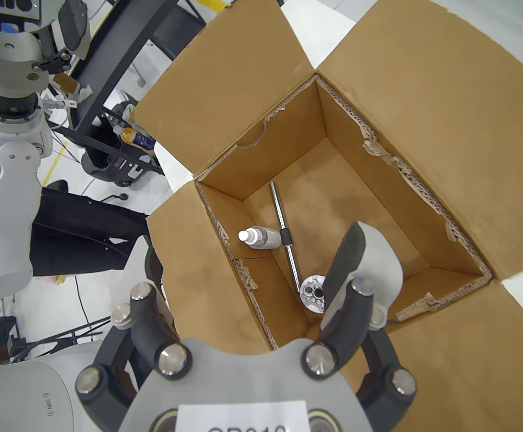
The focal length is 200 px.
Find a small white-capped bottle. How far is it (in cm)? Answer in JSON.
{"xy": [262, 238], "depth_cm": 32.0}
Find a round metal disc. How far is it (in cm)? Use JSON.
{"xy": [312, 290], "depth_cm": 32.0}
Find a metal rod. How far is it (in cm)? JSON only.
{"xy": [282, 223], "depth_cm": 39.7}
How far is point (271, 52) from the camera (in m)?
0.25
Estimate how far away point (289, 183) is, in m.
0.42
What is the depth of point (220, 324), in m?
0.26
